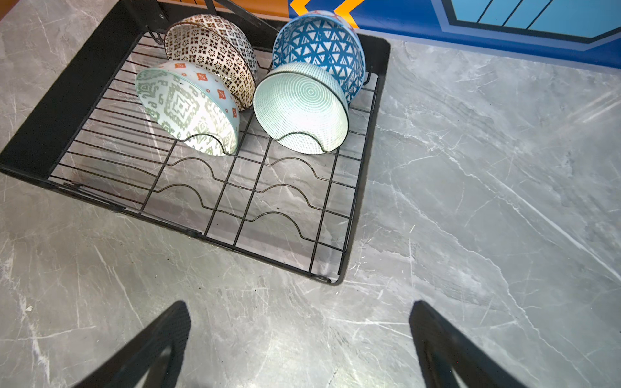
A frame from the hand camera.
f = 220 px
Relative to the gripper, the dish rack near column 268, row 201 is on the left.
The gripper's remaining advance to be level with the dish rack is 18.7 cm.
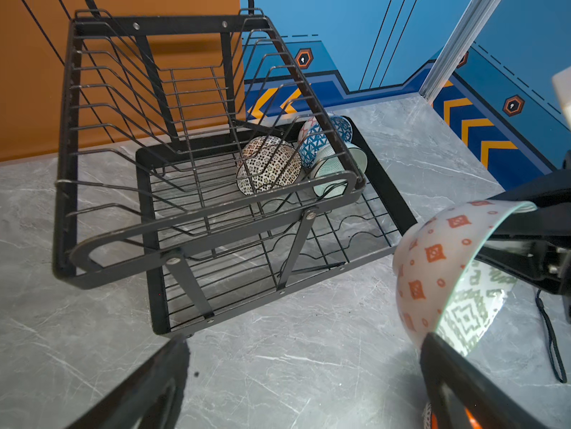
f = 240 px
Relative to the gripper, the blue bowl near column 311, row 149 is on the right.
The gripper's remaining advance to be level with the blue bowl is 37.6 cm.
